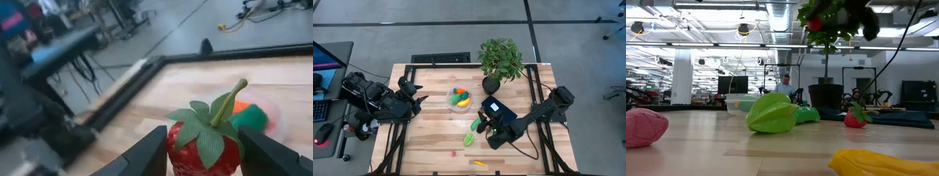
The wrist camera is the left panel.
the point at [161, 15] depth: 5.0 metres
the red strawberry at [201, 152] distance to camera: 0.1 metres
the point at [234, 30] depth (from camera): 2.8 metres
